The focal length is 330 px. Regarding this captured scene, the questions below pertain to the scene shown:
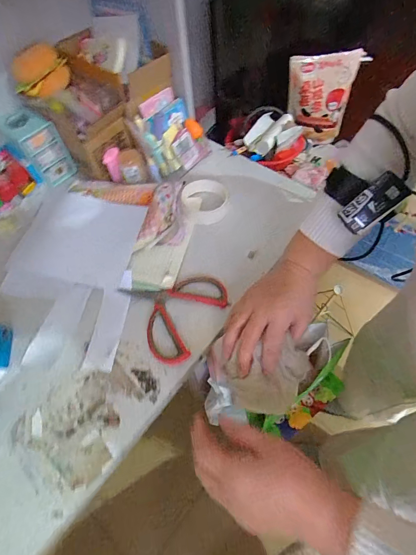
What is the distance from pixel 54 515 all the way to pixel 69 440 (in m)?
0.066

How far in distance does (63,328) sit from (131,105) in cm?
37.5

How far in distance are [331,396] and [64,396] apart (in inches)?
23.91

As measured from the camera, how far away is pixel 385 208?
0.329 metres

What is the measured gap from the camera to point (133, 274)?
504mm

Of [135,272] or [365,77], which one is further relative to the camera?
[365,77]

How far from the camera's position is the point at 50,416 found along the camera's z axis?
434 millimetres

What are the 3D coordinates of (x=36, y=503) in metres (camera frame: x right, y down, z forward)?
(-0.183, 0.234, 0.392)

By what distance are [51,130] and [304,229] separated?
0.466 metres

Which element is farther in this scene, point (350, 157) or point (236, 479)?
point (350, 157)

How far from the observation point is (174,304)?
48.6 centimetres

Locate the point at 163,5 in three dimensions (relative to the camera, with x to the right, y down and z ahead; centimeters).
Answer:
(-8.6, -52.0, 55.8)

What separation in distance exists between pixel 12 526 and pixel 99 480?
3.51 inches

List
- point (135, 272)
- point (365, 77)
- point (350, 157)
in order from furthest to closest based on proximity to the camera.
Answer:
point (365, 77) → point (135, 272) → point (350, 157)

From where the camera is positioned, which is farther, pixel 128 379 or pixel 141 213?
pixel 141 213

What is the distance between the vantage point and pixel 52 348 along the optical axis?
1.537ft

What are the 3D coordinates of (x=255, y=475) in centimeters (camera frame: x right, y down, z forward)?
(3.9, 16.0, 30.2)

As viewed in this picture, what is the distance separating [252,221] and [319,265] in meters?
0.178

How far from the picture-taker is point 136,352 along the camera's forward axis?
0.464 metres

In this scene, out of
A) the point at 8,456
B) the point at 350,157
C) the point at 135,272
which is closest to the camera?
the point at 350,157

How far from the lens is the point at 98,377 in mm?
451

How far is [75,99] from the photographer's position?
0.522m

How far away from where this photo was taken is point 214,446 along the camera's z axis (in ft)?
1.079
